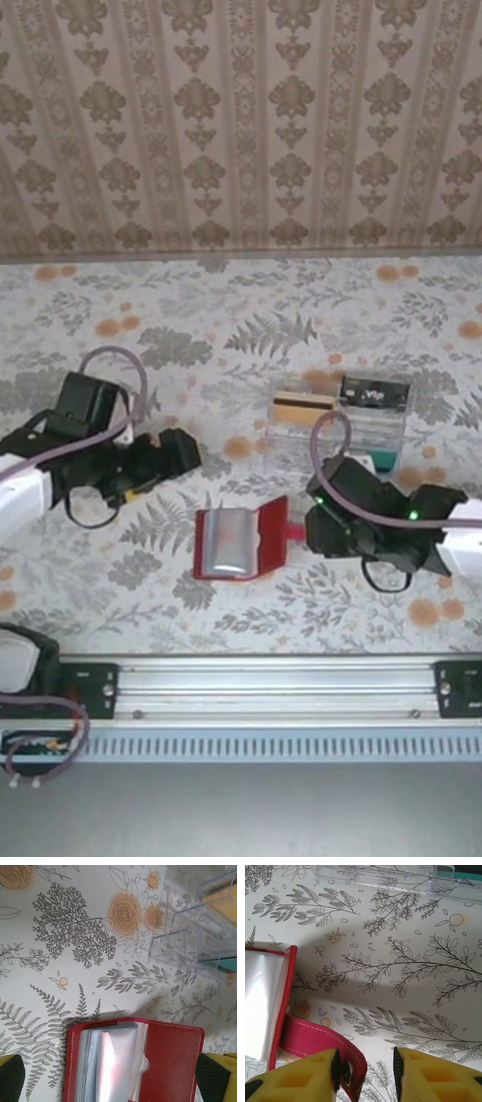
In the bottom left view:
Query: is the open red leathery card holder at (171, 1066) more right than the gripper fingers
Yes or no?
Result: Yes
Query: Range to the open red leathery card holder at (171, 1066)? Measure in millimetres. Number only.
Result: 219
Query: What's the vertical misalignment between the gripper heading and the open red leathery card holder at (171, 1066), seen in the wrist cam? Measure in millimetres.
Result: 100 down
